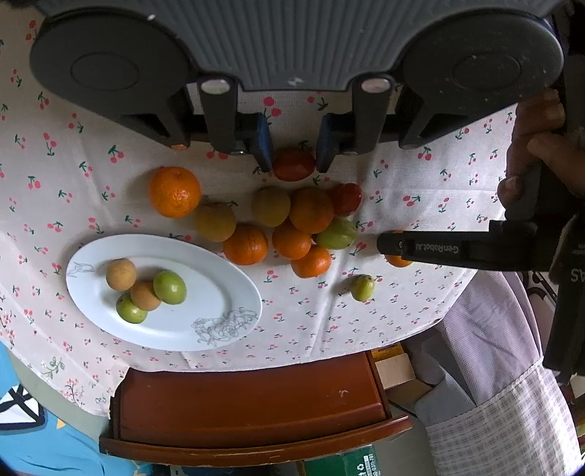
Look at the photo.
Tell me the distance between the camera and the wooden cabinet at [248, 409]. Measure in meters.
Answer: 0.350 meters
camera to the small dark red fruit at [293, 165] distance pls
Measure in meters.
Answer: 0.140 meters
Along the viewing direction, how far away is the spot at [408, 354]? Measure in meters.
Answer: 0.578 meters
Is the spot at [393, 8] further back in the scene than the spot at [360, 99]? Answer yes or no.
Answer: No
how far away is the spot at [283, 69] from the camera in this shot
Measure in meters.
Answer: 0.051 meters
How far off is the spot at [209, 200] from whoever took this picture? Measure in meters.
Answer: 0.186 meters
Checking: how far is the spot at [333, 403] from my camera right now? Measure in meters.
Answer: 0.370 meters
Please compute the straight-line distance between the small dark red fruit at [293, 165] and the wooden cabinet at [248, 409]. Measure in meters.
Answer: 0.382 meters
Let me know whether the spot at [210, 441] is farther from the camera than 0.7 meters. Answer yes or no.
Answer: No
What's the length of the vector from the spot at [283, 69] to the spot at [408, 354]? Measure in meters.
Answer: 0.686 meters
